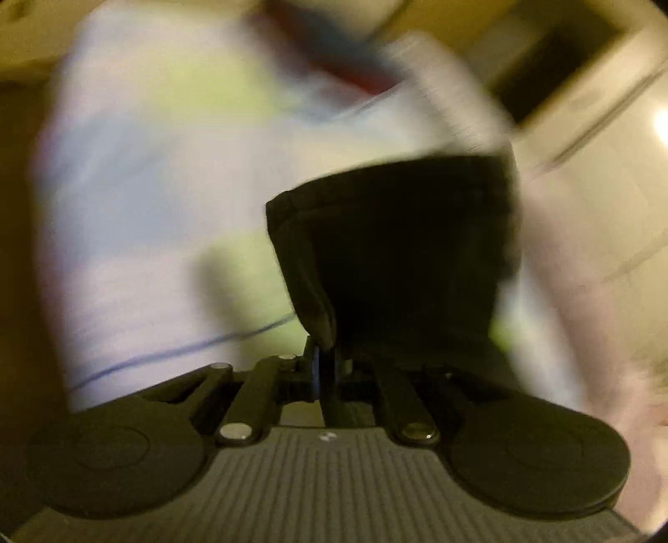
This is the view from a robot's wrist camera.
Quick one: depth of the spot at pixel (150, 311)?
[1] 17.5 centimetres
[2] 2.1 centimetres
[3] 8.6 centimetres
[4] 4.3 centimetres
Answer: 1
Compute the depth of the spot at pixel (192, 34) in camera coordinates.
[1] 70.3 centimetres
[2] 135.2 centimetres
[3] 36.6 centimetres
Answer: 3
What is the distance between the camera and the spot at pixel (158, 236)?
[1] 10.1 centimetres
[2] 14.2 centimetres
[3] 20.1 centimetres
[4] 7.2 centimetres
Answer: 3
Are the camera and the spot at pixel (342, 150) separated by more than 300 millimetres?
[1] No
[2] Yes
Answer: 2
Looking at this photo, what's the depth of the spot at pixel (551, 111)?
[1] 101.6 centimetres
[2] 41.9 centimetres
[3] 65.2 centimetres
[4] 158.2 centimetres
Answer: 4
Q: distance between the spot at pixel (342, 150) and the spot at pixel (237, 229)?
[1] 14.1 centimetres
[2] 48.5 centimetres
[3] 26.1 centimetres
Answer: 3
